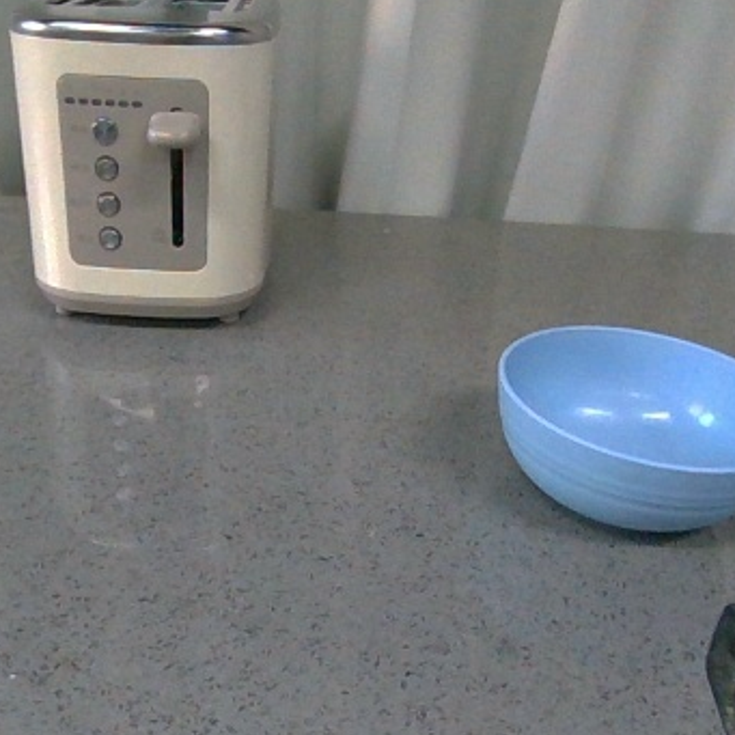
Should the end effector go left or right so it's aligned with the blue bowl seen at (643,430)? Easy: right.
Please estimate how far the blue bowl lies ahead of the gripper tips along its pointing axis. Roughly is fine. 12 inches forward.
